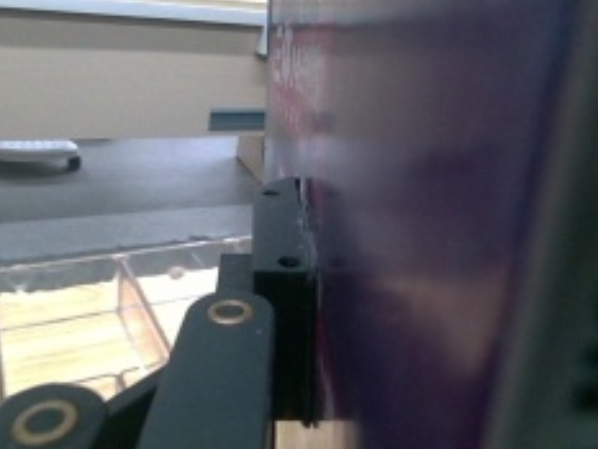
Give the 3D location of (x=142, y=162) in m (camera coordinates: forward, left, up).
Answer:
(2.106, 0.604, 0.238)

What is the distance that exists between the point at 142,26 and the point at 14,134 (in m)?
0.442

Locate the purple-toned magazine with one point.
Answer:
(440, 203)

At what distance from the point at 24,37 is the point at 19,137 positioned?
0.268m

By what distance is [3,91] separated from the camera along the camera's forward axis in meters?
1.339

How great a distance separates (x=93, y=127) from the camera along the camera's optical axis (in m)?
1.500

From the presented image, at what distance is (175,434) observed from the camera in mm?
58

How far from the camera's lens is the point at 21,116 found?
1.394 m

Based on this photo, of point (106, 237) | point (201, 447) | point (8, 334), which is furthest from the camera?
point (106, 237)

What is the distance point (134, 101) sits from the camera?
1516 mm

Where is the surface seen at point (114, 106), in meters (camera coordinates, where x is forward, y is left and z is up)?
(1.493, 0.510, 0.326)

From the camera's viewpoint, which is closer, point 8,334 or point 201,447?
point 201,447

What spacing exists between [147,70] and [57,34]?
248mm

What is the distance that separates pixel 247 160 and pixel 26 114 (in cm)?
99.1

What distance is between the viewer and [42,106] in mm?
1404

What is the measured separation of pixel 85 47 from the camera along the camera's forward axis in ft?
4.516

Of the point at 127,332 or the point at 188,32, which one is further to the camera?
the point at 188,32

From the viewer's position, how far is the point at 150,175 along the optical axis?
202.2 cm
